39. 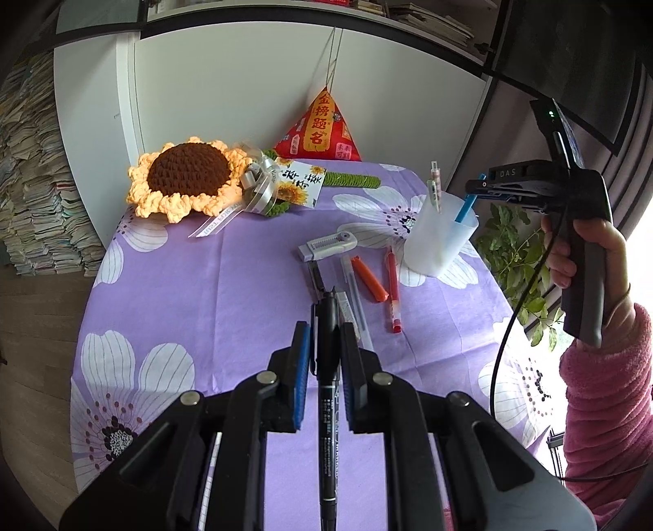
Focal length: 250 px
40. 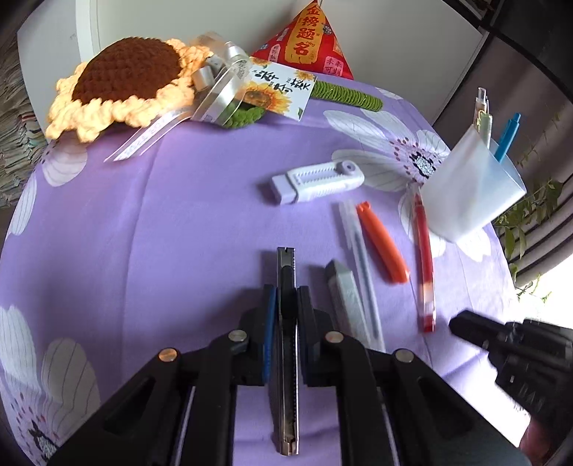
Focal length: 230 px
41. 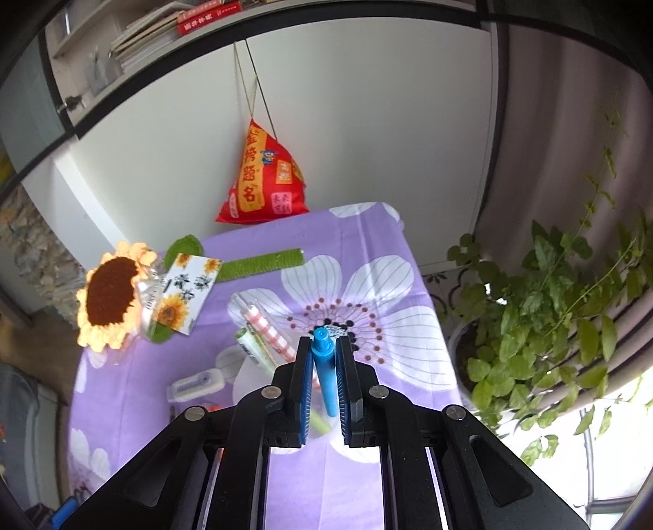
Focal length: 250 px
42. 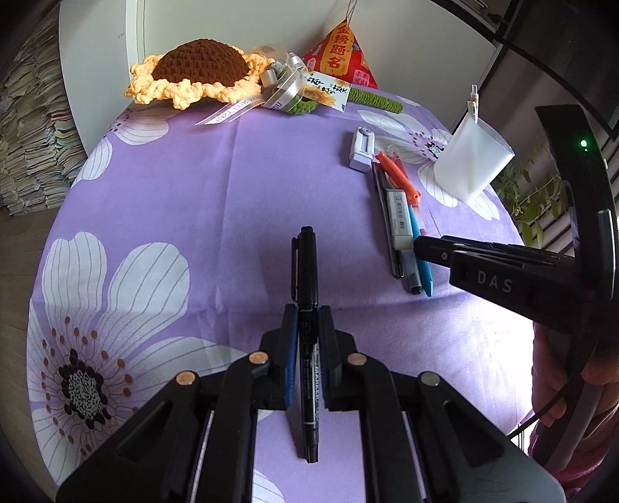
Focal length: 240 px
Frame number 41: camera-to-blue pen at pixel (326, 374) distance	123 mm
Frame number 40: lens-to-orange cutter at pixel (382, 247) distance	153 mm
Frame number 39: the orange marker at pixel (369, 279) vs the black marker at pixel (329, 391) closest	the black marker
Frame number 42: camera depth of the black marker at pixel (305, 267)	131 mm
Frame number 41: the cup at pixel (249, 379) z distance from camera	150 mm
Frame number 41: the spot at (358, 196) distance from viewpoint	603 mm
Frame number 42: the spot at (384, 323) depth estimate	151 mm
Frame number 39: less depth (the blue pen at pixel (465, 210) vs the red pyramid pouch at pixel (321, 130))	the blue pen
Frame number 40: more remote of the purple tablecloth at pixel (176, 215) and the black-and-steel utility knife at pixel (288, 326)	the purple tablecloth
